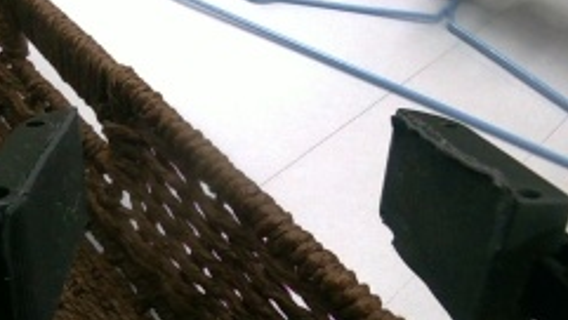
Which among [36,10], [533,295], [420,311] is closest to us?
[533,295]

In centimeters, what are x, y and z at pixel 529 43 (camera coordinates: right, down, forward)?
(18.8, -9.0, 43.9)

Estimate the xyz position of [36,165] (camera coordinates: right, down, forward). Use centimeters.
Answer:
(-4.2, 0.1, 8.1)

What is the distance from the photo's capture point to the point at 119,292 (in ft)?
0.752

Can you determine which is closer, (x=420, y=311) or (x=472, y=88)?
(x=420, y=311)

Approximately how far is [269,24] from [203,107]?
0.106m

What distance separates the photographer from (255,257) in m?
0.149

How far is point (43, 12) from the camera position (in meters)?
0.186

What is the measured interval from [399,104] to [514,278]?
0.282 m

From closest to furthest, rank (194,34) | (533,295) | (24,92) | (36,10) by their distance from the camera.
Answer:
1. (533,295)
2. (36,10)
3. (24,92)
4. (194,34)

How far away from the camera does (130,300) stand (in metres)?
0.228

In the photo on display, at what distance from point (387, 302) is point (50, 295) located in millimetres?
204

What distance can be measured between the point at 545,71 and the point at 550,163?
98 mm

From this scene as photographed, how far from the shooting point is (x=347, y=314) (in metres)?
0.128

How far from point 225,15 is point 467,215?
329 millimetres

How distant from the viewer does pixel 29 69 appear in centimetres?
23.3

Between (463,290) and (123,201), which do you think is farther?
(123,201)

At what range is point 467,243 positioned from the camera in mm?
92

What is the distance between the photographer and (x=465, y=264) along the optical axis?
0.092 m

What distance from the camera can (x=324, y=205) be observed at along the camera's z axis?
292 millimetres

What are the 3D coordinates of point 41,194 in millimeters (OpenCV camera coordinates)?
(-40, 6, 80)

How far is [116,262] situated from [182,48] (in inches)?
6.92

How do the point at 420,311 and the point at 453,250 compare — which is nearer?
the point at 453,250
